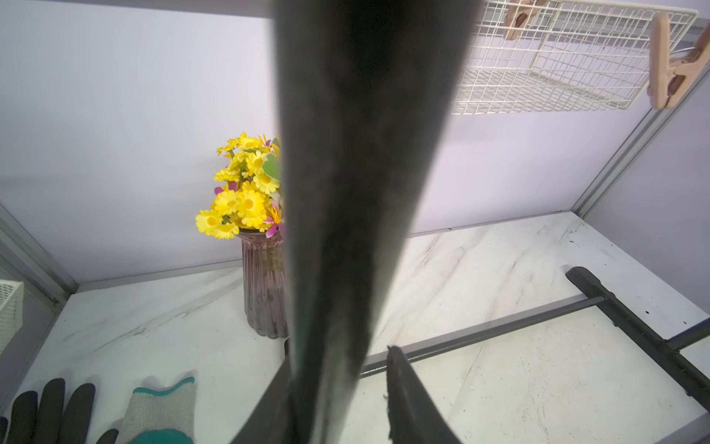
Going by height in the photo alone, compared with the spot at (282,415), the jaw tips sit higher.
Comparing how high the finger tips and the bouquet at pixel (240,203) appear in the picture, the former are lower.
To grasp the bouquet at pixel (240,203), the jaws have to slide left.
